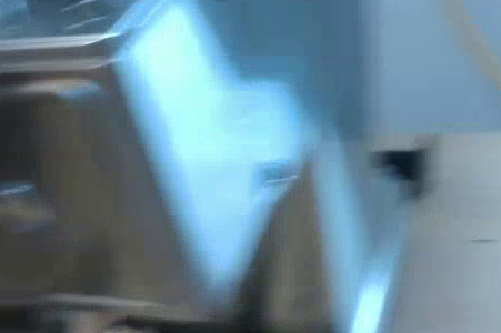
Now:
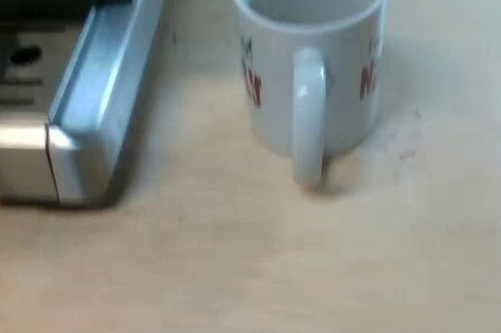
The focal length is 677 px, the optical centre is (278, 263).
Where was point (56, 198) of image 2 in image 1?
out of view
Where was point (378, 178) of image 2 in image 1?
out of view
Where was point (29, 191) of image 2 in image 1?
out of view
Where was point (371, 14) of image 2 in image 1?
out of view
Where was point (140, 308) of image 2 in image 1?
out of view
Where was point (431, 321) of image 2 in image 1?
out of view
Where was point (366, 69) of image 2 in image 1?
out of view
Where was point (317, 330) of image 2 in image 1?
out of view
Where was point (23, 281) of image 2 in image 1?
out of view
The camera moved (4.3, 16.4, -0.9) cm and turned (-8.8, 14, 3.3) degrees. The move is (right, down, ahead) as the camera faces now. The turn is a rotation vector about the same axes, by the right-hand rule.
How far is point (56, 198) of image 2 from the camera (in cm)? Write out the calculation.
In image 1: out of view, so can't triangulate
Depth by eye ≈ 37.8 cm
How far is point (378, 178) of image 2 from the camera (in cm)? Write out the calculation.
In image 1: out of view, so can't triangulate
Depth by eye ≈ 39.7 cm
